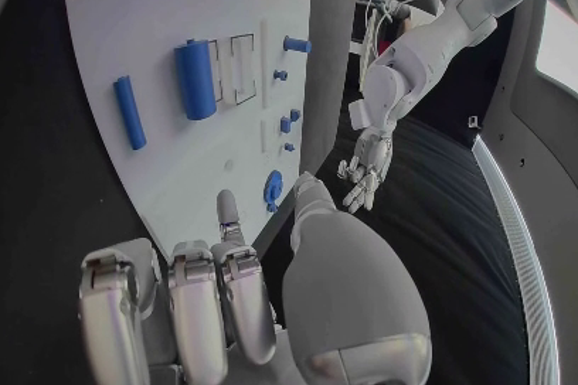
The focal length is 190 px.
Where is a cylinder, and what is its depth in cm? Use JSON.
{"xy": [193, 78], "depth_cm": 14.2}
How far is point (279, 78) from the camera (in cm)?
27.1
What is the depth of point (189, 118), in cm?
16.5
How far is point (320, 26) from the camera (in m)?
0.35
